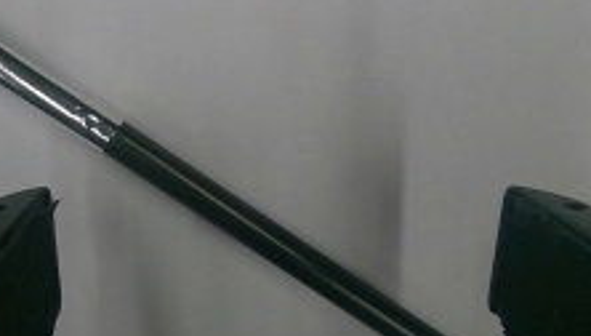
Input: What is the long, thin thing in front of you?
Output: It looks like the handle of a brush, though its bristles aren't in view.
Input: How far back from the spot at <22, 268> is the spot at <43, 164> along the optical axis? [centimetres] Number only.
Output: 3.7
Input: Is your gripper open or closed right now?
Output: It's open.
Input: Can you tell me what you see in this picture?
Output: A slim rod with a glossy black handle and a shiny silver metal section, probably part of a brush, lies diagonally across a pale grey surface, with my two dark gripper fingers at the sides.
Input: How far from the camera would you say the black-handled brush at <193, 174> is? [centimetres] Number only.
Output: 11.6
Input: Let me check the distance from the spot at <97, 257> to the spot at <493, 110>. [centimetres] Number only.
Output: 8.8
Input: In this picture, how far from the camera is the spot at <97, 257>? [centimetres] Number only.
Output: 11.8
